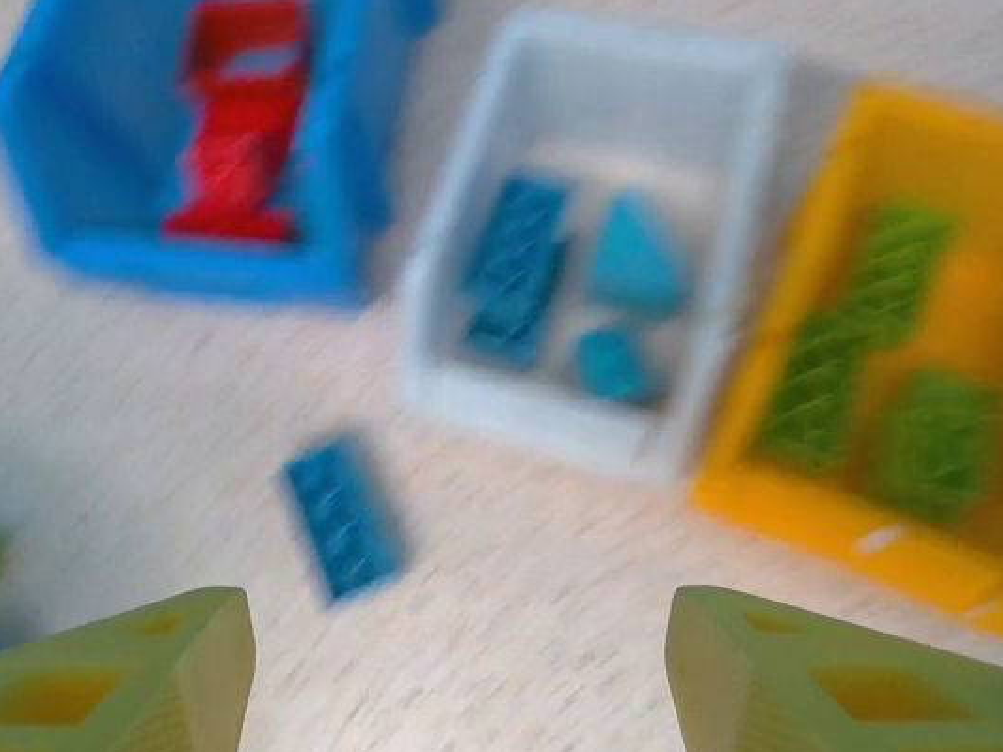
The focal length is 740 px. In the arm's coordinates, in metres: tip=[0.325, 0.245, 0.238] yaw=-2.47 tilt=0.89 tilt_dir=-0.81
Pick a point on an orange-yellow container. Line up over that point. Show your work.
Orange-yellow container: at (970, 162)
Where the gripper would land: (521, 661)
Gap right in the image: about 0.190 m
Gap up in the image: about 0.181 m
Image right, in the arm's axes = (cos(yaw), sin(yaw)) = (cos(-2.47), sin(-2.47)) = (-0.783, -0.622)
Image up, in the arm's axes = (-sin(yaw), cos(yaw)) = (0.622, -0.783)
Move = gap right * image right + gap up * image up = 0.190 * (-0.783, -0.622) + 0.181 * (0.622, -0.783) = (-0.036, -0.260) m
Goal = tip + move = (0.325, 0.245) + (-0.036, -0.260) = (0.289, -0.015) m
Length of the move = sqrt((-0.036)^2 + (-0.260)^2) = 0.262 m
Lined up already (within 0.02 m)? 0.262 >= 0.02, so no
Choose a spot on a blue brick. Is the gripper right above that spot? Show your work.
Blue brick: at (343, 516)
Where the gripper would land: (521, 661)
Gap right in the image: about -0.071 m
Gap up in the image: about 0.057 m
Image right, in the arm's axes = (cos(yaw), sin(yaw)) = (cos(-2.47), sin(-2.47)) = (-0.783, -0.622)
Image up, in the arm's axes = (-sin(yaw), cos(yaw)) = (0.622, -0.783)
Move = gap right * image right + gap up * image up = -0.071 * (-0.783, -0.622) + 0.057 * (0.622, -0.783) = (0.091, 0.000) m
Goal = tip + move = (0.325, 0.245) + (0.091, 0.000) = (0.416, 0.245) m
Length of the move = sqrt(0.091^2 + 0.000^2) = 0.091 m
Lined up (within 0.02 m)? 0.091 >= 0.02, so no
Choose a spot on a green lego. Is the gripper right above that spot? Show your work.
Green lego: at (804, 431)
Where the gripper would land: (521, 661)
Gap right in the image: about 0.119 m
Gap up in the image: about 0.084 m
Image right, in the arm's axes = (cos(yaw), sin(yaw)) = (cos(-2.47), sin(-2.47)) = (-0.783, -0.622)
Image up, in the arm's axes = (-sin(yaw), cos(yaw)) = (0.622, -0.783)
Move = gap right * image right + gap up * image up = 0.119 * (-0.783, -0.622) + 0.084 * (0.622, -0.783) = (-0.041, -0.140) m
Goal = tip + move = (0.325, 0.245) + (-0.041, -0.140) = (0.284, 0.105) m
Length of the move = sqrt((-0.041)^2 + (-0.140)^2) = 0.146 m
Lined up (within 0.02 m)? 0.146 >= 0.02, so no
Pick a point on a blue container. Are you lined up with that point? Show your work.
Blue container: at (89, 115)
Where the gripper would land: (521, 661)
Gap right in the image: about -0.193 m
Gap up in the image: about 0.242 m
Image right, in the arm's axes = (cos(yaw), sin(yaw)) = (cos(-2.47), sin(-2.47)) = (-0.783, -0.622)
Image up, in the arm's axes = (-sin(yaw), cos(yaw)) = (0.622, -0.783)
Move = gap right * image right + gap up * image up = -0.193 * (-0.783, -0.622) + 0.242 * (0.622, -0.783) = (0.302, -0.069) m
Goal = tip + move = (0.325, 0.245) + (0.302, -0.069) = (0.627, 0.176) m
Length of the move = sqrt(0.302^2 + (-0.069)^2) = 0.310 m
Lined up (within 0.02 m)? 0.310 >= 0.02, so no
